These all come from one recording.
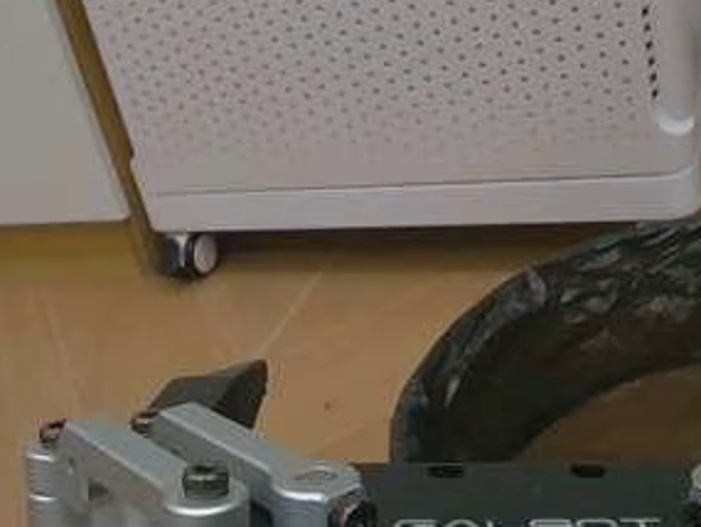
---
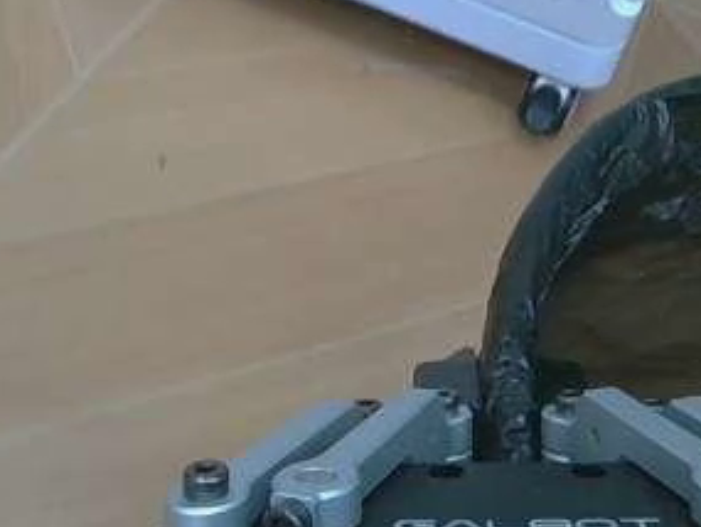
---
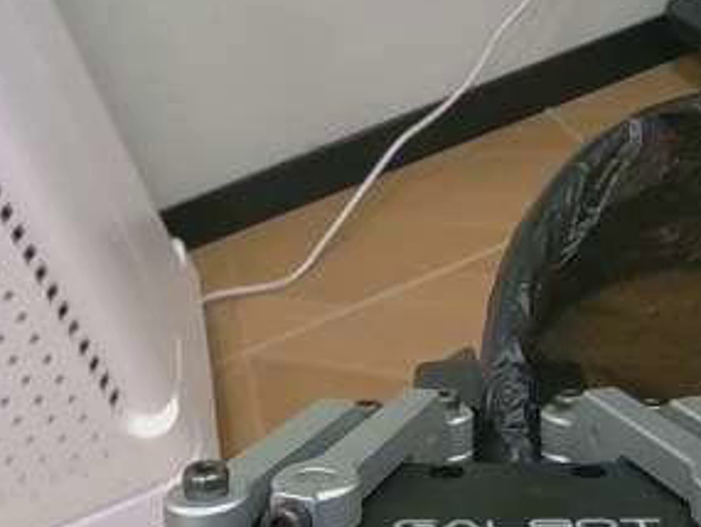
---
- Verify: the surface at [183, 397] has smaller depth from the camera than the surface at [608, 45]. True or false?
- true
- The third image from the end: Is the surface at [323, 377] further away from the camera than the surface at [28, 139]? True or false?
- false
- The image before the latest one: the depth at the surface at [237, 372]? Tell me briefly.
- It's about 62.6 centimetres away.
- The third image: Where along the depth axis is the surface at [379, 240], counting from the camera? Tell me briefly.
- About 101.0 centimetres.
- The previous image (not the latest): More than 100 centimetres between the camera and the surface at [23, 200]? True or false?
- false
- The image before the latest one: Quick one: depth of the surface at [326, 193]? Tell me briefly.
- Maybe 72.3 centimetres.
